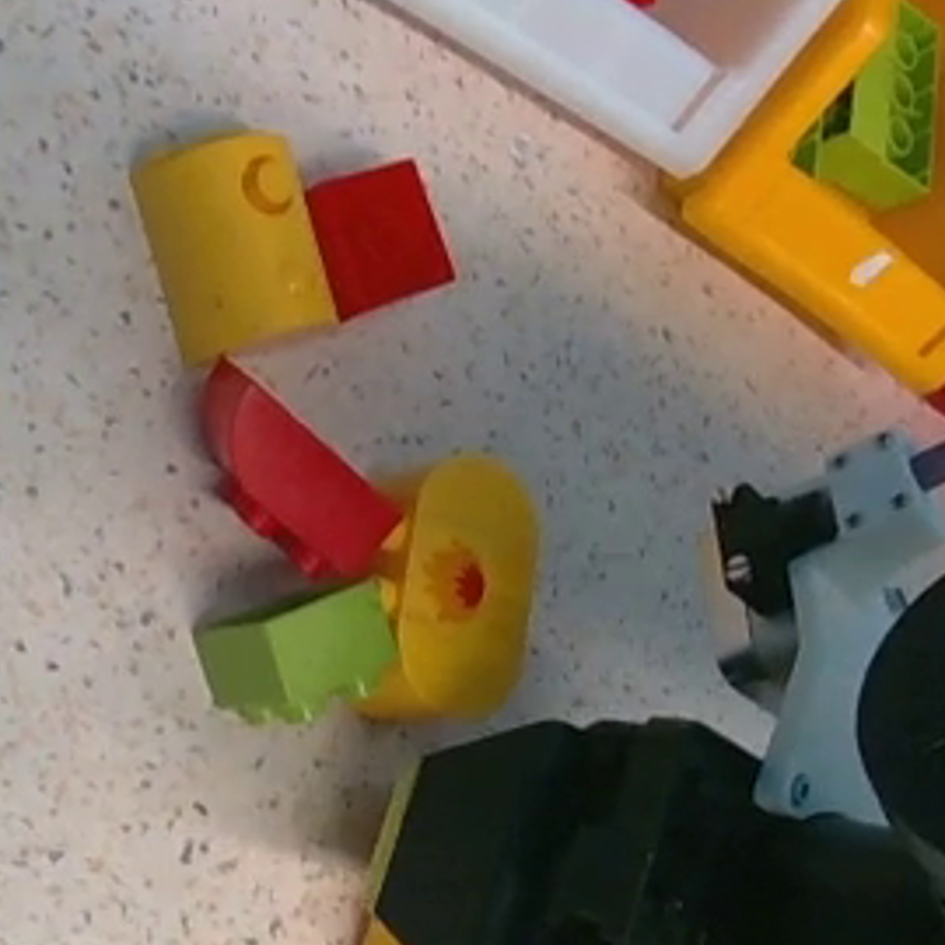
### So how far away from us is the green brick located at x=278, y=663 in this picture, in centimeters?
It's about 29.1cm away.

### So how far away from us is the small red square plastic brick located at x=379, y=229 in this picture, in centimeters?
It's about 32.4cm away.

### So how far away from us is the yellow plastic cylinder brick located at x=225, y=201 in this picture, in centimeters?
It's about 29.7cm away.

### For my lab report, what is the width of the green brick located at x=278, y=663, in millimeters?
The green brick located at x=278, y=663: about 25mm.

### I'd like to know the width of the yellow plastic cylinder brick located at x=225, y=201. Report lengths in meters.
Something like 0.036m.

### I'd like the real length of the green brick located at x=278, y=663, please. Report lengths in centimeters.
4.4cm, roughly.

